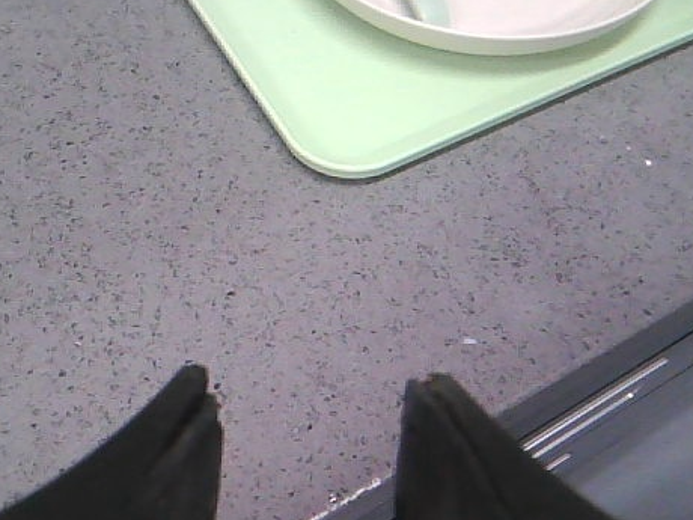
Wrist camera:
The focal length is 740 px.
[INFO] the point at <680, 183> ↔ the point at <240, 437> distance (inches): 9.3
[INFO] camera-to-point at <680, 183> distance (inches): 14.0
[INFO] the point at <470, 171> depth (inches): 13.9
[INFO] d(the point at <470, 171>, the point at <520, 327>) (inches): 3.3
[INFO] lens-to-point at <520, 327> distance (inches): 12.2
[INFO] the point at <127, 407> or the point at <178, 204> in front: point at <127, 407>
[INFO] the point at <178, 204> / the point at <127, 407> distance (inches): 3.8
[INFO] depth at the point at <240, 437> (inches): 11.0
